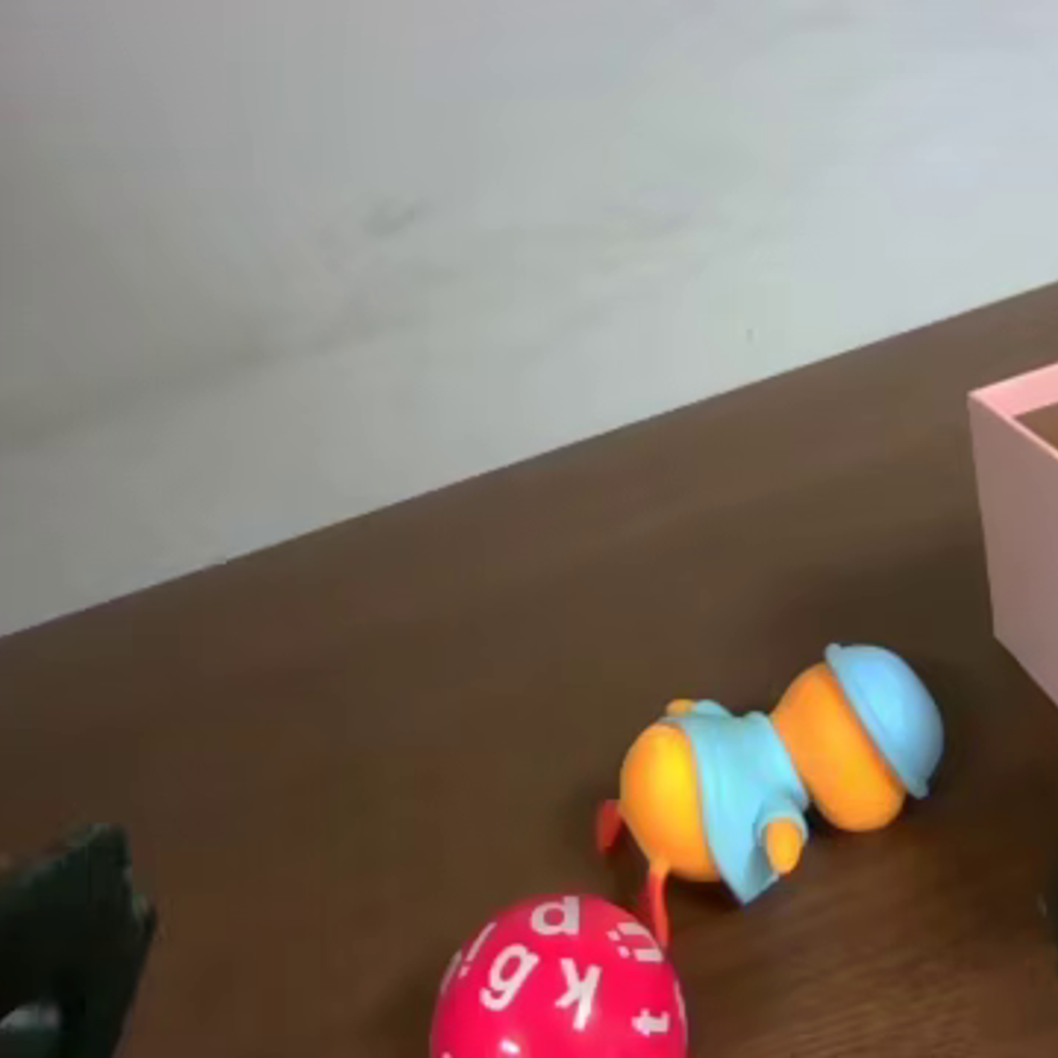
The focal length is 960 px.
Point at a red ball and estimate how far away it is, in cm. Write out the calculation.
Pixel: (559, 988)
Edges: (445, 975), (674, 975)
Apparent span = 674 - 445 = 229 px
True span: about 5.5 cm
Depth = focal length * true span / apparent span = 960 * 5.5 / 229 = 23.1 cm
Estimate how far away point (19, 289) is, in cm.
55.0
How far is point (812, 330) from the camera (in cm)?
61.1
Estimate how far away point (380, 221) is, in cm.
55.5
